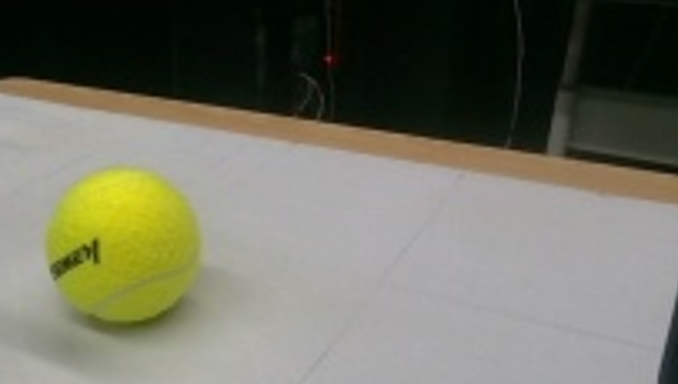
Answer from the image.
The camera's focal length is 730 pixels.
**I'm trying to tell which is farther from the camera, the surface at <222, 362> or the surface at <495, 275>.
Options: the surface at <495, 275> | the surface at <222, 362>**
the surface at <495, 275>

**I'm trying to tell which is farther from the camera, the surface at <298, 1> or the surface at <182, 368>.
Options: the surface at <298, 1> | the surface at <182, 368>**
the surface at <298, 1>

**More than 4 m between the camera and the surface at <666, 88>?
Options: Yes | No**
No

